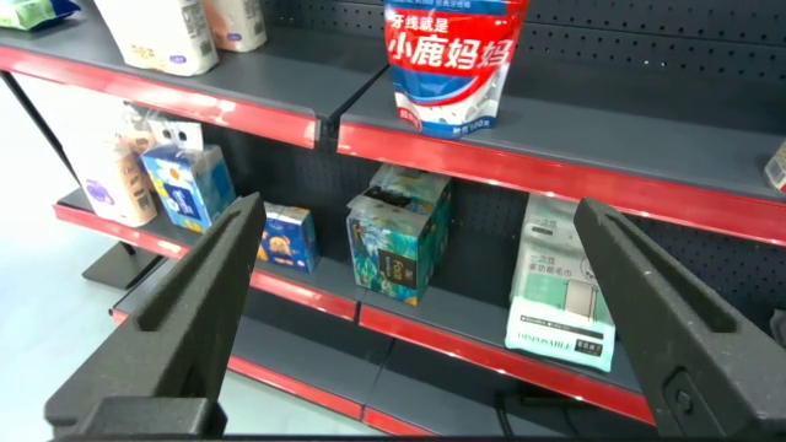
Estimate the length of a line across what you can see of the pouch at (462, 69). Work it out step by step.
Physical span ≈ 13.1 cm
Edges: (391, 69), (509, 69)
Apparent span = 509 − 391 = 118 px
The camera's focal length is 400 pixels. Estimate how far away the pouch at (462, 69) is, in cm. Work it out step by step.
Depth = focal length × physical span ÷ apparent span = 400 × 13.1 ÷ 118 = 44.4 cm
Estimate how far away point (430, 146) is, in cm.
48.4
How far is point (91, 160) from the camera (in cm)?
79.2
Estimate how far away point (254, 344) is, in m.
1.055
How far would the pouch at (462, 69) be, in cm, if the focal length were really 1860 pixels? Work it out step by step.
Depth = focal length × physical span ÷ apparent span = 1860 × 13.1 ÷ 118 = 206.5 cm
